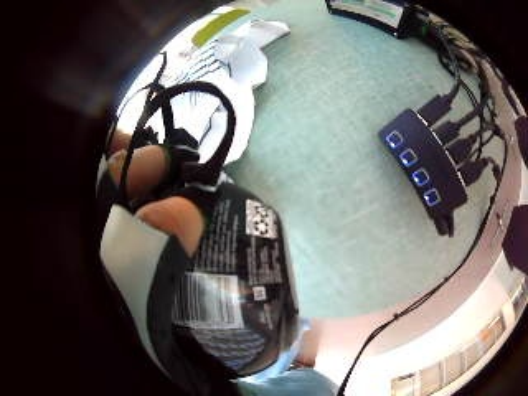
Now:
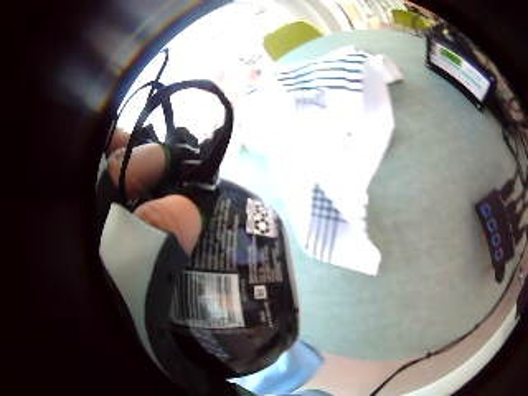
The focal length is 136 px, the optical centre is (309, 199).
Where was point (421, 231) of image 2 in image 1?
[308, 182]
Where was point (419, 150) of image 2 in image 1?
[294, 96]
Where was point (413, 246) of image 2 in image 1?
[304, 199]
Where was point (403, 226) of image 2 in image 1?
[286, 180]
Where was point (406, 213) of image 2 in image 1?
[286, 166]
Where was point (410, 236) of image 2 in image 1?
[296, 189]
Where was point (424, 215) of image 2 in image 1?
[308, 163]
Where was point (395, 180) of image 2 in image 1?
[269, 135]
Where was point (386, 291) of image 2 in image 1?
[296, 249]
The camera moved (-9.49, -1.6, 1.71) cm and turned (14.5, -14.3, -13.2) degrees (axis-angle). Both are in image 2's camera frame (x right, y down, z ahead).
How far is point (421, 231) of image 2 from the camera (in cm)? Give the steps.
Match in image 1: (308, 182)
Lens distortion: too large to triangulate
Depth by eye ≈ 11.7 cm
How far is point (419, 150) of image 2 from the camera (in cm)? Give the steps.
Match in image 1: (294, 96)
Lens distortion: too large to triangulate
Depth by eye ≈ 11.9 cm
